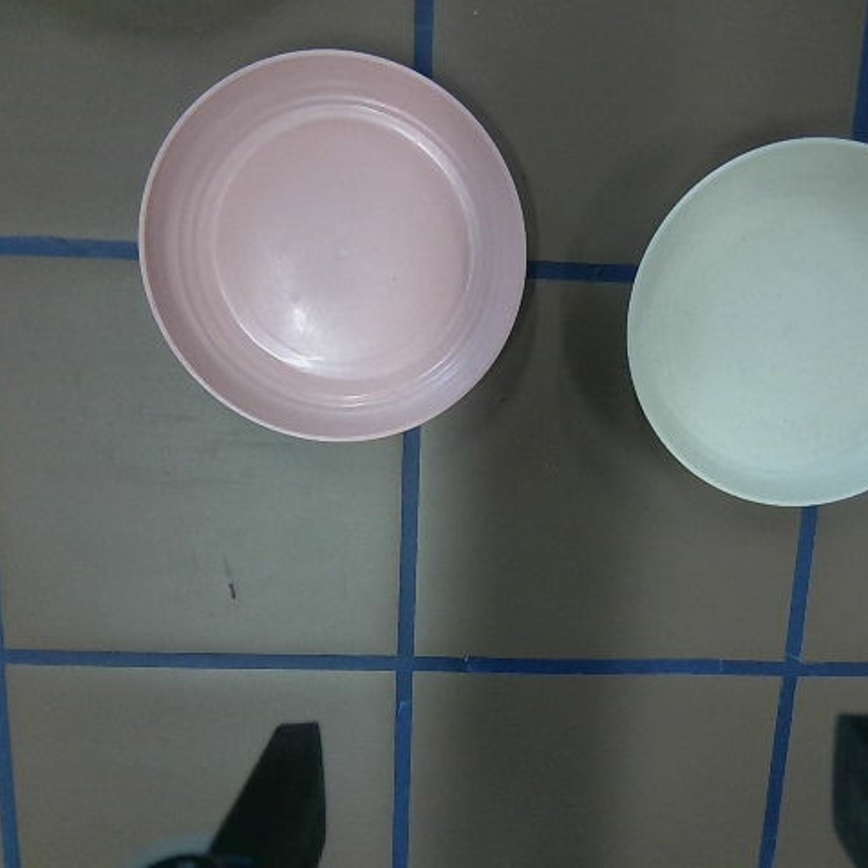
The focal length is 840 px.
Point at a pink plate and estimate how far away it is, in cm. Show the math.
Position in the image: (331, 239)
Edges: (332, 51), (332, 438)
Apparent span = 438 − 51 = 387 px
Physical span ≈ 20.5 cm
Distance from the camera = focal length × physical span / apparent span = 840 × 20.5 / 387 = 44.5 cm
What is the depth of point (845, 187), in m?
0.458
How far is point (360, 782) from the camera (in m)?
0.534
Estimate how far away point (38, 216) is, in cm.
45.4
